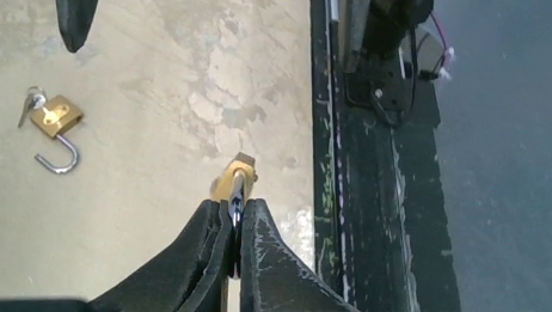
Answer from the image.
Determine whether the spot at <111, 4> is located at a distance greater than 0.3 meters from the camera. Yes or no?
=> Yes
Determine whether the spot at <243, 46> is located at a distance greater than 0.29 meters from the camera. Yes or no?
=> Yes
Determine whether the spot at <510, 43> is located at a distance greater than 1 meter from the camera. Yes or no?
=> No
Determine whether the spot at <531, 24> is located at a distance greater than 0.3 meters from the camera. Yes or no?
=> Yes
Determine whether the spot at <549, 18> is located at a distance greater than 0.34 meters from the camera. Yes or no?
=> Yes
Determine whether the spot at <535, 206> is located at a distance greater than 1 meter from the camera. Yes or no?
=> No
